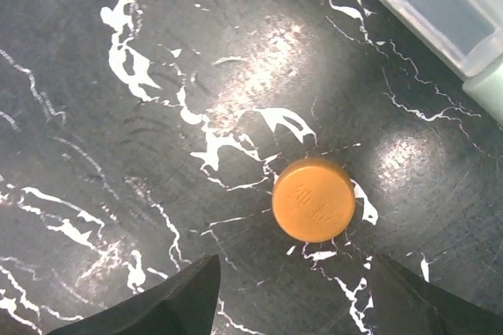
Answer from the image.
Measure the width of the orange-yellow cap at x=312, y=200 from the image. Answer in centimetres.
About 3.9 centimetres

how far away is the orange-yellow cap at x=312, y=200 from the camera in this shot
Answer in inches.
About 7.0 inches

